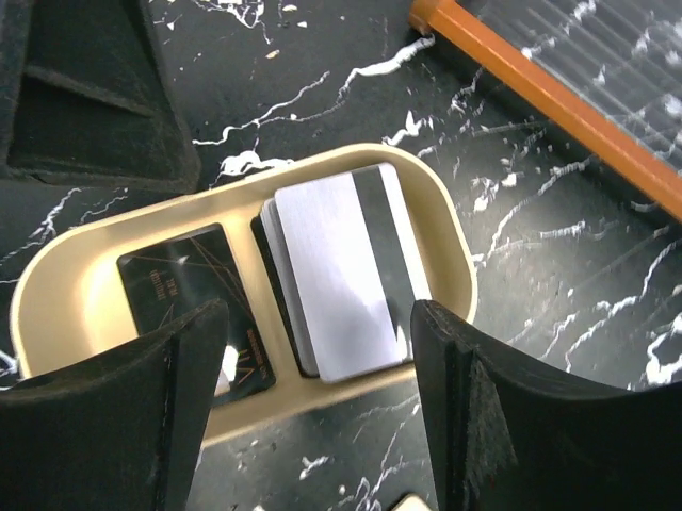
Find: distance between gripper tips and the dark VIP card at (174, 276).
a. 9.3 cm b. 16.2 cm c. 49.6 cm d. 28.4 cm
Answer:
a
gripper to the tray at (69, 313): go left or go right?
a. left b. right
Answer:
a
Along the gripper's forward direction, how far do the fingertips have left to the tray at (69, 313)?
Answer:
2.4 cm
